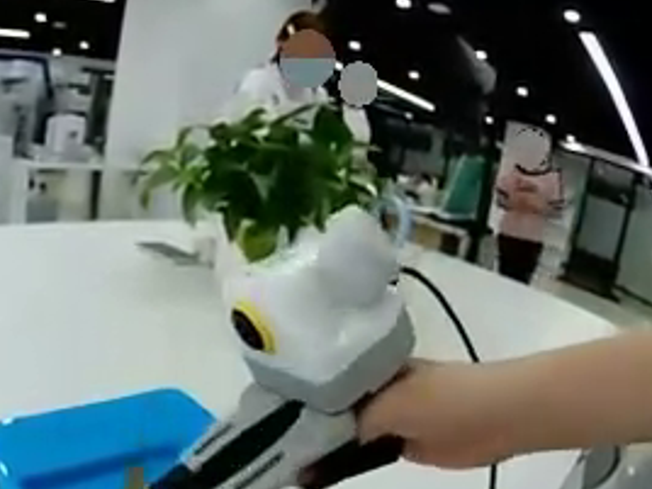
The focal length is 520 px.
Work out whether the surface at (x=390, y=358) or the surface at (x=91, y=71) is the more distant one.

The surface at (x=91, y=71).

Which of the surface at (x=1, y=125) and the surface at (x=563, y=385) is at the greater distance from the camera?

The surface at (x=1, y=125).

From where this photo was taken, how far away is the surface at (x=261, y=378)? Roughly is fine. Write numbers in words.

Two hundred forty-eight millimetres.

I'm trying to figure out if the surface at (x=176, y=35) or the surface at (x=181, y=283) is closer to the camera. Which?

The surface at (x=181, y=283).

